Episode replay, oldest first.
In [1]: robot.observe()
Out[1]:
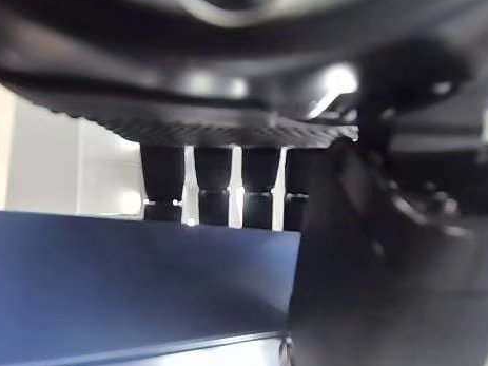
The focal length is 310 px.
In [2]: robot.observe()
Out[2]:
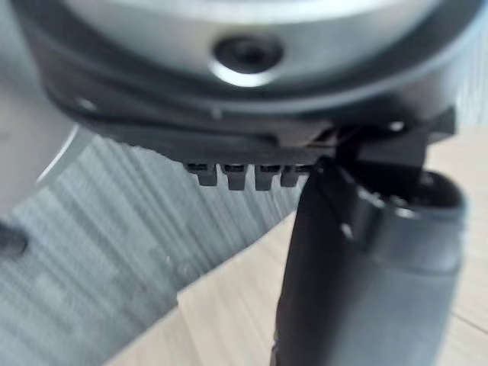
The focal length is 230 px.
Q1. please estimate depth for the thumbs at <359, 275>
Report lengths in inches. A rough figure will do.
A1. 2in

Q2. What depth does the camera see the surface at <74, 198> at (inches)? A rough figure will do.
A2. 22in

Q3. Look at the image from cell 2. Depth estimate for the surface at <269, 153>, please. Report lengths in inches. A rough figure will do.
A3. 3in

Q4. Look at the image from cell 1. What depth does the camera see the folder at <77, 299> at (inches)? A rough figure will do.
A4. 3in

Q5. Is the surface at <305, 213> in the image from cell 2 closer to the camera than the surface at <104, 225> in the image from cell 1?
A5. yes

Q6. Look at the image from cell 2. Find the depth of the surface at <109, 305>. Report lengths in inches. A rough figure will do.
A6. 28in

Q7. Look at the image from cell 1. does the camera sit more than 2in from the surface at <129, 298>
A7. yes

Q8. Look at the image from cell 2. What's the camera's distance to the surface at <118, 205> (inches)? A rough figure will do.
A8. 24in

